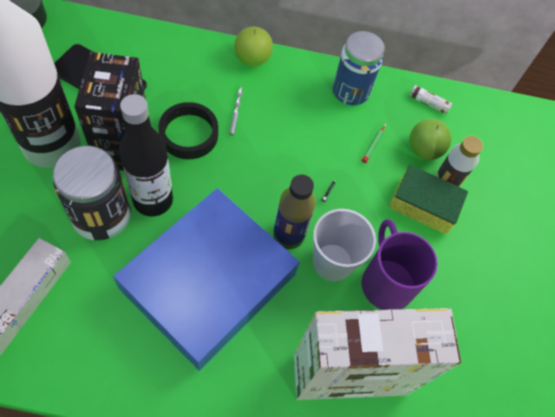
In terms of distance to the camera, which is greater: the pencil at pixel (373, 145) or the bottle at pixel (295, 212)? Use a full sentence. Comparing the bottle at pixel (295, 212) and the pencil at pixel (373, 145), the more distant object is the pencil.
Check whether the distance from the camera to the spot at pixel (498, 209) exceeds 67 centimeters. Yes
Report the depth value at the box at pixel (106, 99). No need to be exact. Use a full sentence. The box at pixel (106, 99) has a depth from the camera of 77 centimeters.
